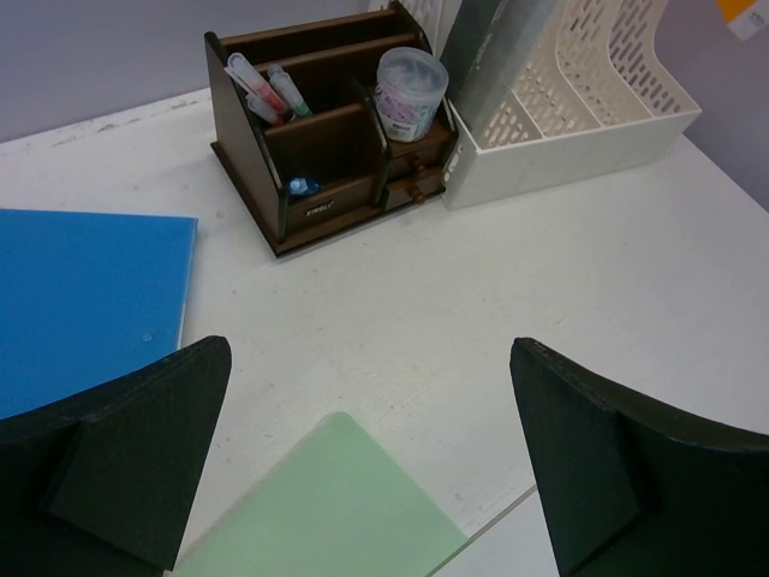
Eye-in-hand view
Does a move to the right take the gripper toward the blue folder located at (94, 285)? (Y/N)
N
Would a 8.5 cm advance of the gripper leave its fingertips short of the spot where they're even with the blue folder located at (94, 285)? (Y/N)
Y
